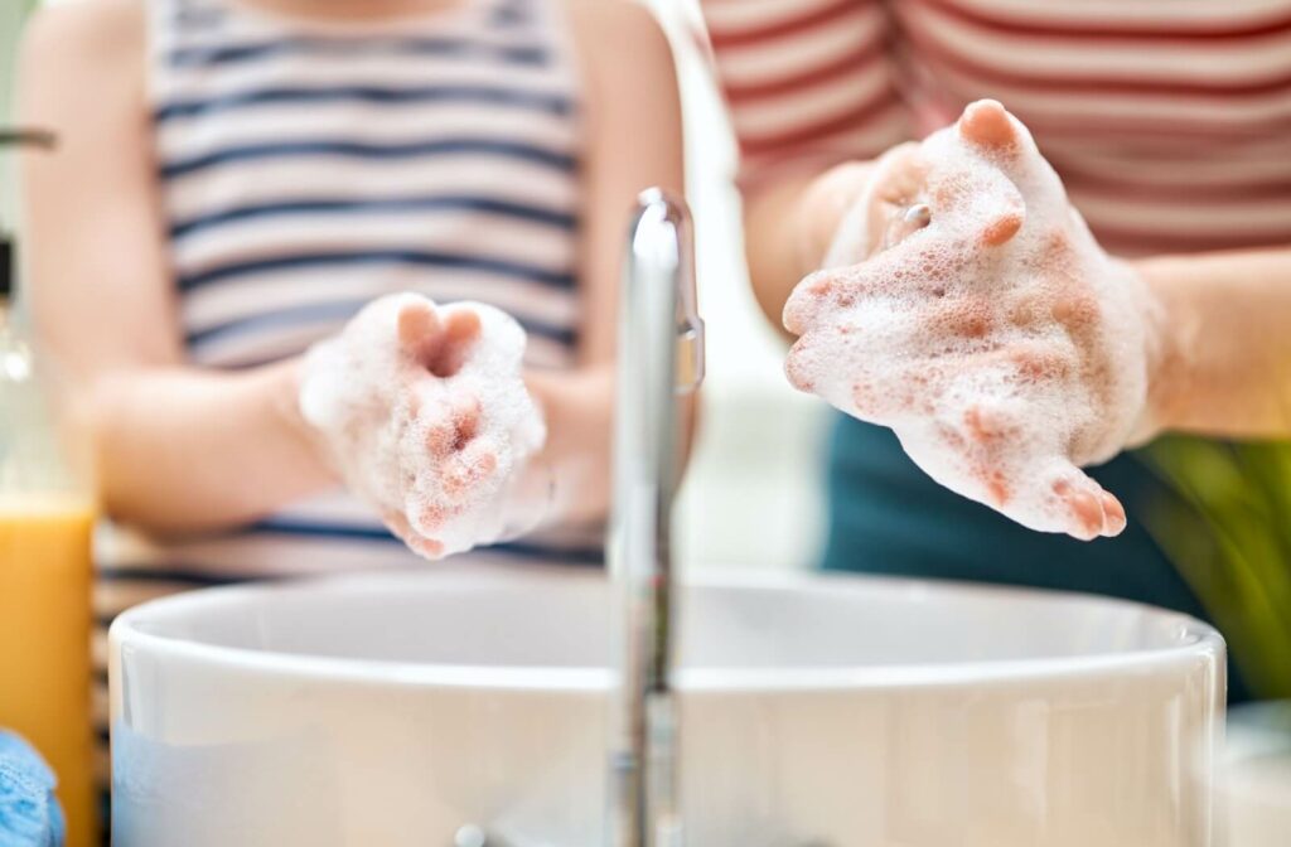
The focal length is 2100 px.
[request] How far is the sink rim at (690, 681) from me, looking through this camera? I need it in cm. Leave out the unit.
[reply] 74.3
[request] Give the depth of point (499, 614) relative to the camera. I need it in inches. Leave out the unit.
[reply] 38.7
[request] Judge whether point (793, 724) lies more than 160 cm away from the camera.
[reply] no
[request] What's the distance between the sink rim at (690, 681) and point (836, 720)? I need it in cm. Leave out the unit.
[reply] 5.3
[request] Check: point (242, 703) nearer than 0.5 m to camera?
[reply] no
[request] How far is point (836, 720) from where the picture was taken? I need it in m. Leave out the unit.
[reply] 0.741
